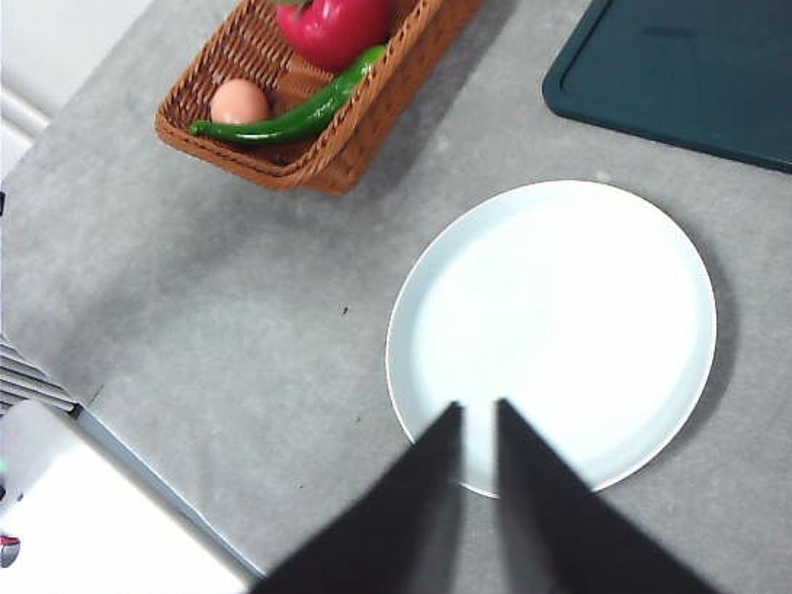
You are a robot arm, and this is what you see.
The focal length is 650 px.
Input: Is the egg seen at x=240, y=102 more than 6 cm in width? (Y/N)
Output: N
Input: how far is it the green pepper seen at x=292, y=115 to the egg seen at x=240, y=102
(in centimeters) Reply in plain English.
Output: The straight-line distance between the green pepper seen at x=292, y=115 and the egg seen at x=240, y=102 is 7 cm.
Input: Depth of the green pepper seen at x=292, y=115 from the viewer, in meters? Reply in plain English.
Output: The depth of the green pepper seen at x=292, y=115 is 0.50 m.
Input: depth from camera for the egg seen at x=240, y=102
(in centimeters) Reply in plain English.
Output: Looking through the camera, the egg seen at x=240, y=102 is about 54 cm away.
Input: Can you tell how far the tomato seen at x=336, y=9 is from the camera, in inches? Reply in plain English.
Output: The distance from the camera to the tomato seen at x=336, y=9 is 19 in.
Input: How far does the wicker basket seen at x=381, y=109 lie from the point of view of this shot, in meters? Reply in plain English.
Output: The estimated depth of the wicker basket seen at x=381, y=109 from the camera is 0.47 m.
